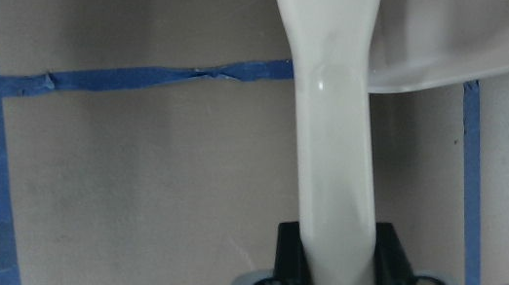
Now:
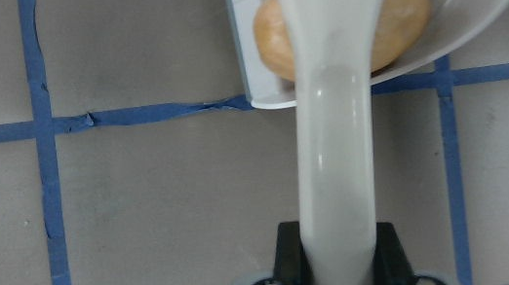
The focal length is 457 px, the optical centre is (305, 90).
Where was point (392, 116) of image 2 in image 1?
[414, 98]
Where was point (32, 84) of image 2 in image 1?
out of view
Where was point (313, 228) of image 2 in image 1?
moved
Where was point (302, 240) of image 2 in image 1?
on the gripper
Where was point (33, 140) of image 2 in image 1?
out of view
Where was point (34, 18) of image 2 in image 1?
out of view
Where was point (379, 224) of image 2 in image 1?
on the gripper
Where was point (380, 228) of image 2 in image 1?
on the gripper
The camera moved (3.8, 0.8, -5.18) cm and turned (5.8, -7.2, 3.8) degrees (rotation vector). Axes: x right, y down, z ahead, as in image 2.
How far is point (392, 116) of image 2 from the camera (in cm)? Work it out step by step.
Match in image 1: (414, 98)
Lens distortion: small
Corrected for the turn = (414, 98) rotated by (-5.8, 7.2, -3.8) degrees = (480, 136)
Disparity in x = 480 - 392 = 88 px
Pixels from centre = 480 - 305 = 175 px
Depth = (focal length · move right - pixels from centre · move ahead) / disparity = (457 · 3.8 - 175 · (-5.18)) / 88 = (1736.6 - (-906.5)) / 88 = 2643.1 / 88 = 30.0 cm
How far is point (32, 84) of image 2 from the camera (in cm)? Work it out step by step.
Match in image 1: out of view, so can't triangulate
Depth ≈ 28.6 cm
